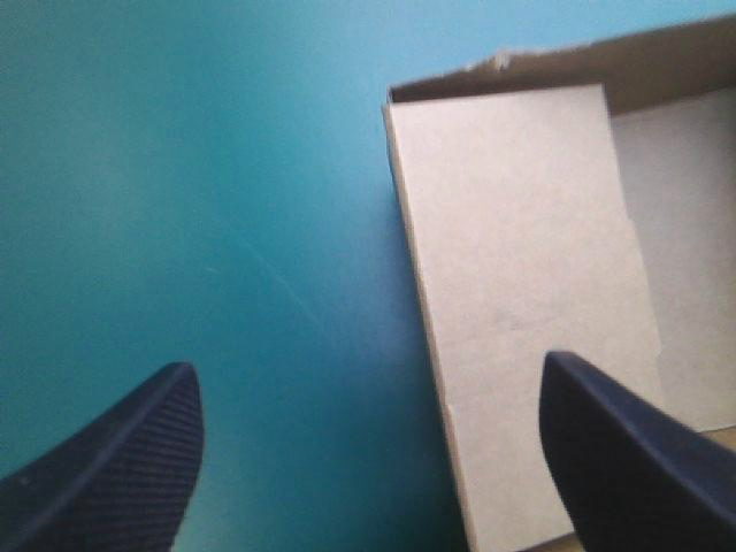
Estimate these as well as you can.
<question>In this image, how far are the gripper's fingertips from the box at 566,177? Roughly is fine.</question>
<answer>approx. 15 centimeters</answer>
